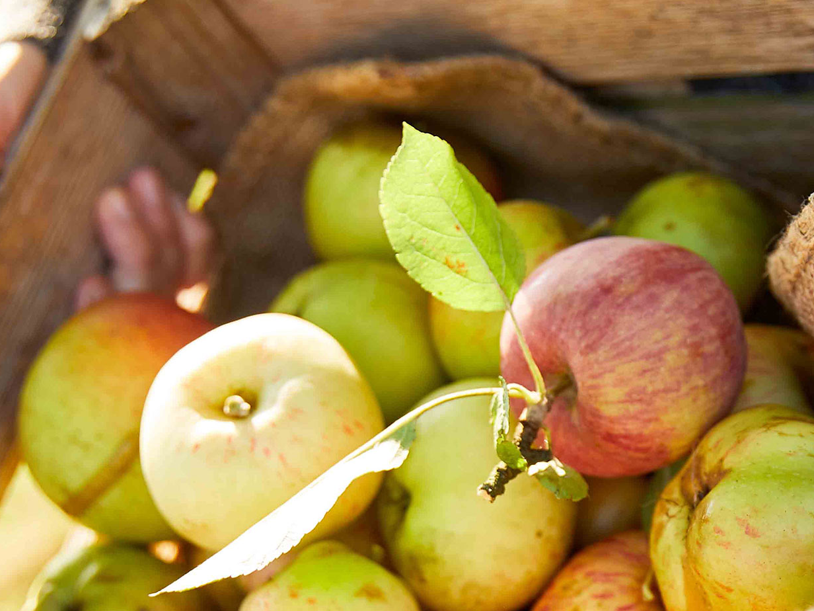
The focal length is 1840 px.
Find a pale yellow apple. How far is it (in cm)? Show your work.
Pixel: (253, 426)
Opposite edges: (150, 491), (354, 366)
Size in the image = sqrt((354 - 150)^2 + (491 - 366)^2) = 239 px
Physical size: about 7.6 cm
Depth = focal length * physical size / size in the image = 1840 * 7.6 / 239 = 58.5 cm
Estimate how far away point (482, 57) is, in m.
0.648
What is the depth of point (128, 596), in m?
0.647
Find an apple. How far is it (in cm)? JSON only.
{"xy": [761, 525], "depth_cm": 51.3}
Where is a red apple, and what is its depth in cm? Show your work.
Pixel: (628, 352)
Opposite edges: (590, 241), (668, 461)
Size in the image = sqrt((668 - 590)^2 + (461 - 241)^2) = 233 px
Physical size: about 7.0 cm
Depth = focal length * physical size / size in the image = 1840 * 7.0 / 233 = 55.3 cm
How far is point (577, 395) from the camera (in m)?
0.557
